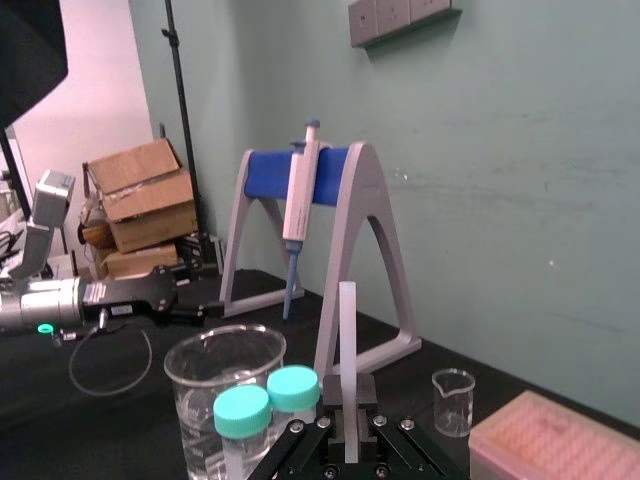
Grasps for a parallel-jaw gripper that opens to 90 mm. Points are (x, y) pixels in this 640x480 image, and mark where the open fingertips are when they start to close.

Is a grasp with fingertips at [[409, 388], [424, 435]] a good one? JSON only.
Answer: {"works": false, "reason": "slips"}

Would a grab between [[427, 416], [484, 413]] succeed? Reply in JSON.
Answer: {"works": true}

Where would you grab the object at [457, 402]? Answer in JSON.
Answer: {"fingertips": [[420, 404], [485, 412]]}

